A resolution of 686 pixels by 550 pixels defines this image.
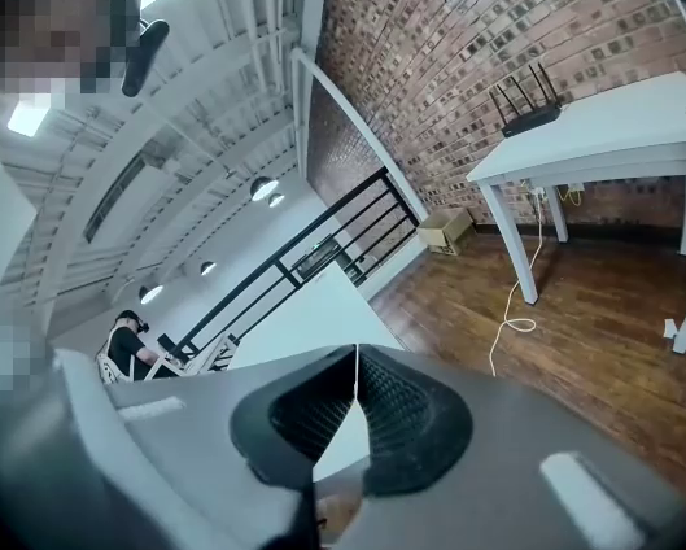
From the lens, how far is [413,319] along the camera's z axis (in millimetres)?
1328

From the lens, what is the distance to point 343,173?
3.008m

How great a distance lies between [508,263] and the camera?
98.4 cm

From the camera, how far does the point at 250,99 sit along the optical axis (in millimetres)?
1738

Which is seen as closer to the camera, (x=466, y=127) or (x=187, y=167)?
(x=466, y=127)

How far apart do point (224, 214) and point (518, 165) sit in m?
4.914

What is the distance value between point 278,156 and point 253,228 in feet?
5.837

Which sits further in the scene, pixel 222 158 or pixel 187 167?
pixel 222 158

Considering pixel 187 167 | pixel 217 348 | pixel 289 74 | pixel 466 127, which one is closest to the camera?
pixel 466 127

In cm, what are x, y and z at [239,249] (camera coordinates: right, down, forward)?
(-234.9, -53.0, 418.7)

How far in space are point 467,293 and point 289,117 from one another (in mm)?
3607

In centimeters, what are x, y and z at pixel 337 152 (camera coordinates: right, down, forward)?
(-10.5, -180.4, 257.2)

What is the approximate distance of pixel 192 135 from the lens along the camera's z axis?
169.9 centimetres

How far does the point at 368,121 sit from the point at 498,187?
60.46 inches

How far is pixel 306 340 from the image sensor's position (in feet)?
1.497

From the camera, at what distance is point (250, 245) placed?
13.841 ft

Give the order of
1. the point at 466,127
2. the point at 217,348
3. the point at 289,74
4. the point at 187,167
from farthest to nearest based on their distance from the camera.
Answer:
the point at 187,167
the point at 289,74
the point at 217,348
the point at 466,127

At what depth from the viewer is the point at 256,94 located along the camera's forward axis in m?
1.709

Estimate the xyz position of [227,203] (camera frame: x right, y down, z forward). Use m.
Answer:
(-2.629, -1.552, 3.943)

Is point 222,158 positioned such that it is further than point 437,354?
Yes

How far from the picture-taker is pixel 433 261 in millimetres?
1638

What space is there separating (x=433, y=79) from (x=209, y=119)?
2473mm

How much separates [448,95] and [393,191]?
1.073 metres
